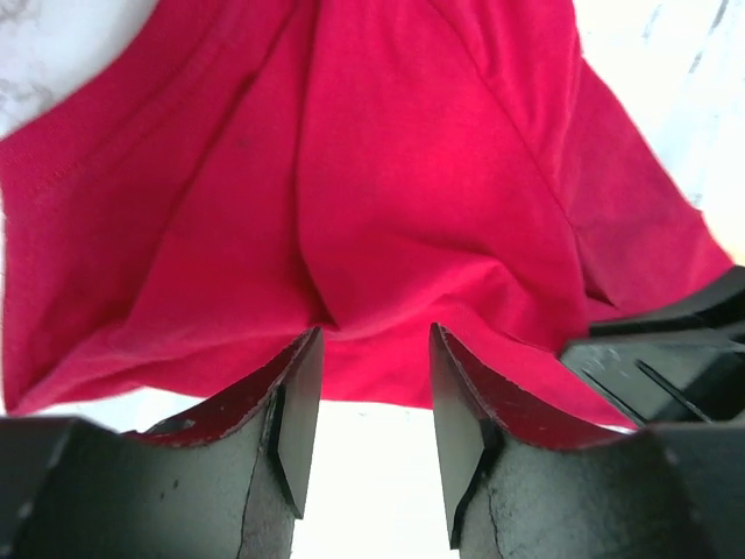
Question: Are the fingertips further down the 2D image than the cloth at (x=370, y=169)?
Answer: yes

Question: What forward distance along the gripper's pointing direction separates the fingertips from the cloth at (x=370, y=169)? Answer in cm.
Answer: 8.0cm

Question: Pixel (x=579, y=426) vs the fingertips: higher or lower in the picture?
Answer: lower

